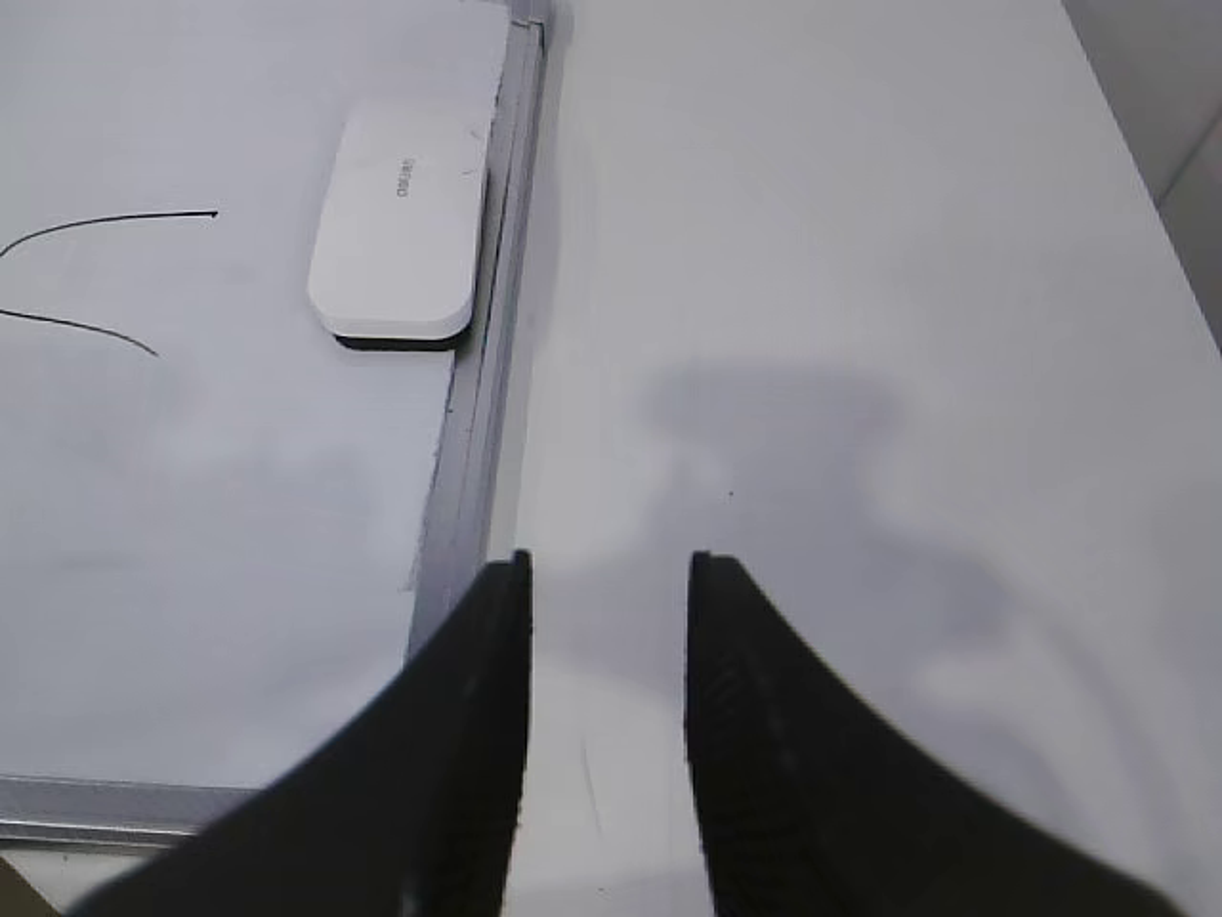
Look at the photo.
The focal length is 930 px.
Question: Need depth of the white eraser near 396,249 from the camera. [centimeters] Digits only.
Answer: 35.9

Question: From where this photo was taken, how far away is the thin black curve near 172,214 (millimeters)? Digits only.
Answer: 406

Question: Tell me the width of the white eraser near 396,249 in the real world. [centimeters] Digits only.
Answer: 6.1

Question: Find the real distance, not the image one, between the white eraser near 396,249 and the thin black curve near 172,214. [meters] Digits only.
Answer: 0.119

